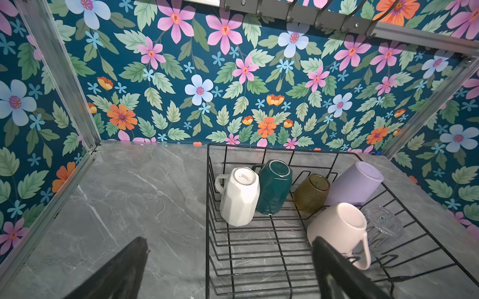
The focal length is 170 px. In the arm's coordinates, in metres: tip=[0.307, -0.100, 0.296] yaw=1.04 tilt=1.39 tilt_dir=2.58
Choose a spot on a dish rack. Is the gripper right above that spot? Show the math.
Dish rack: at (258, 256)
Where the gripper would land: below the image
Gap right in the image ≈ 0.108 m
Gap up in the image ≈ 0.116 m
Image right, in the arm's axes = (cos(yaw), sin(yaw)) = (cos(1.04), sin(1.04)) = (0.506, 0.862)
Image up, in the arm's axes = (-sin(yaw), cos(yaw)) = (-0.862, 0.506)
Move = gap right × image right + gap up × image up = 0.108 × (0.506, 0.862) + 0.116 × (-0.862, 0.506) = (-0.045, 0.152) m
New position = tip + move = (0.307, -0.100) + (-0.045, 0.152) = (0.262, 0.052) m
Length of the move = √((-0.045)² + 0.152²) = 0.159 m
Lined up (within 0.02 m)? 0.159 ≥ 0.02, so no
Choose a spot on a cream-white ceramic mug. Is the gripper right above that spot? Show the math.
Cream-white ceramic mug: at (340, 224)
Where the gripper would land: below the image
Gap right in the image ≈ 0.233 m
Gap up in the image ≈ 0.121 m
Image right, in the arm's axes = (cos(yaw), sin(yaw)) = (cos(1.04), sin(1.04)) = (0.506, 0.862)
Image up, in the arm's axes = (-sin(yaw), cos(yaw)) = (-0.862, 0.506)
Move = gap right × image right + gap up × image up = 0.233 × (0.506, 0.862) + 0.121 × (-0.862, 0.506) = (0.014, 0.262) m
New position = tip + move = (0.307, -0.100) + (0.014, 0.262) = (0.321, 0.162) m
Length of the move = √(0.014² + 0.262²) = 0.262 m
Lined up (within 0.02 m)? 0.262 ≥ 0.02, so no
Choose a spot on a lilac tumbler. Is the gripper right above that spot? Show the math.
Lilac tumbler: at (356, 184)
Where the gripper would land: below the image
Gap right in the image ≈ 0.317 m
Gap up in the image ≈ 0.212 m
Image right, in the arm's axes = (cos(yaw), sin(yaw)) = (cos(1.04), sin(1.04)) = (0.506, 0.862)
Image up, in the arm's axes = (-sin(yaw), cos(yaw)) = (-0.862, 0.506)
Move = gap right × image right + gap up × image up = 0.317 × (0.506, 0.862) + 0.212 × (-0.862, 0.506) = (-0.022, 0.381) m
New position = tip + move = (0.307, -0.100) + (-0.022, 0.381) = (0.285, 0.281) m
Length of the move = √((-0.022)² + 0.381²) = 0.382 m
Lined up (within 0.02 m)? 0.382 ≥ 0.02, so no
